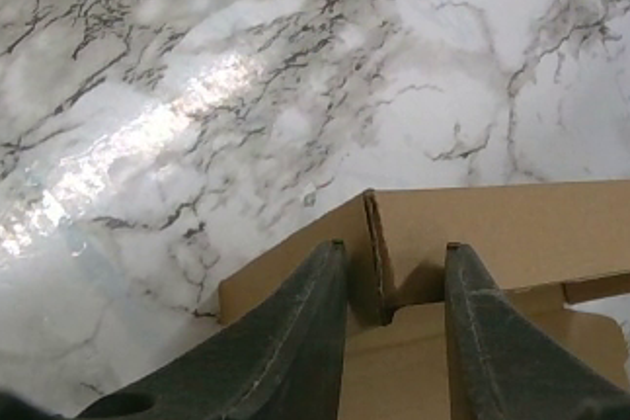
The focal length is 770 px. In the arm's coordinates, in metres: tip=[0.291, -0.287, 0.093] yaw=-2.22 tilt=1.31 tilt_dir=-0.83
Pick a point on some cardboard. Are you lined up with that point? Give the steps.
Cardboard: pixel (558, 243)
Where the gripper would land if it went straight down: (393, 262)
Offset right in the image ≈ 0.041 m
Offset up in the image ≈ 0.009 m
Image right, in the arm's axes = (cos(yaw), sin(yaw)) = (cos(-2.22), sin(-2.22)) = (-0.605, -0.797)
Image up, in the arm's axes = (-sin(yaw), cos(yaw)) = (0.797, -0.605)
Move = offset right × image right + offset up × image up = 0.041 × (-0.605, -0.797) + 0.009 × (0.797, -0.605) = (-0.018, -0.038) m
Goal = tip + move = (0.291, -0.287) + (-0.018, -0.038) = (0.273, -0.325) m
Distance to move = √((-0.018)² + (-0.038)²) = 0.042 m
Lined up (within 0.02 m)? 0.042 ≥ 0.02, so no
